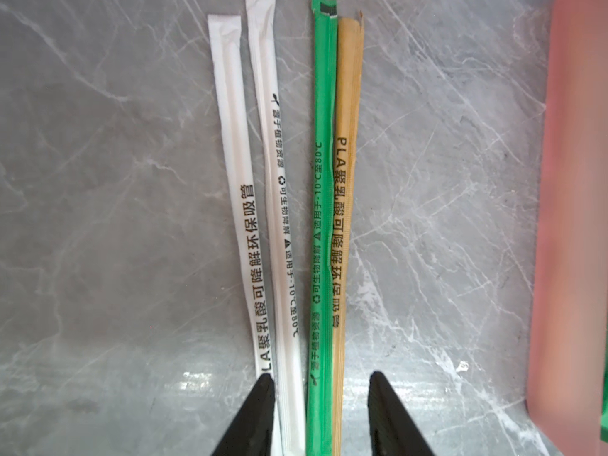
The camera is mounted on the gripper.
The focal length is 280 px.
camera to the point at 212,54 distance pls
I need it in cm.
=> 13.7
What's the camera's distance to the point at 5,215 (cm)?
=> 13.2
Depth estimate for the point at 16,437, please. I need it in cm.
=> 13.1
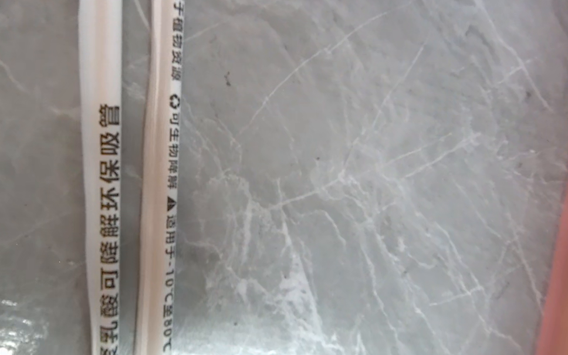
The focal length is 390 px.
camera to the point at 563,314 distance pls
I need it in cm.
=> 16.8
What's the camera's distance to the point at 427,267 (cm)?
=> 15.6
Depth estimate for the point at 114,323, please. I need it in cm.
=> 11.5
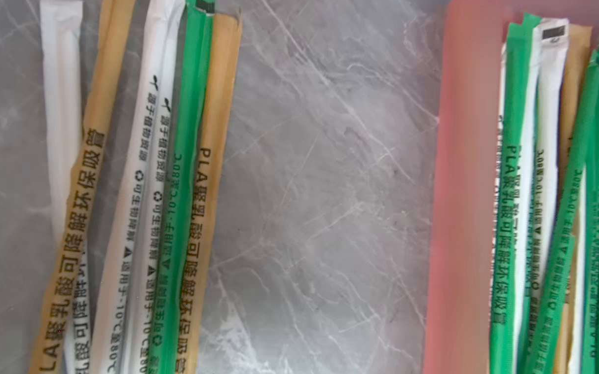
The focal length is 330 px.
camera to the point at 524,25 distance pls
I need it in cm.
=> 21.4
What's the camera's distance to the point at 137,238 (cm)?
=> 13.1
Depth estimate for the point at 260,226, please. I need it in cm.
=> 15.2
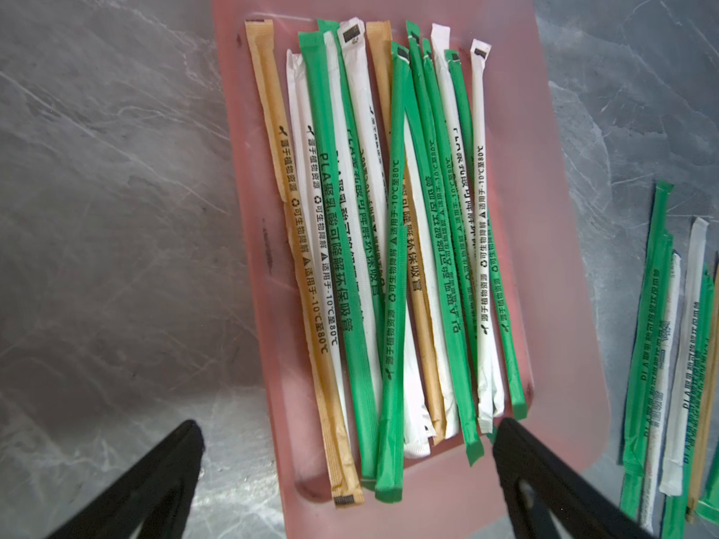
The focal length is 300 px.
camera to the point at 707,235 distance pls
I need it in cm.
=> 31.5
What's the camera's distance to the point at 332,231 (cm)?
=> 15.9
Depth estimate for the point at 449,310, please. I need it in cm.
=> 17.8
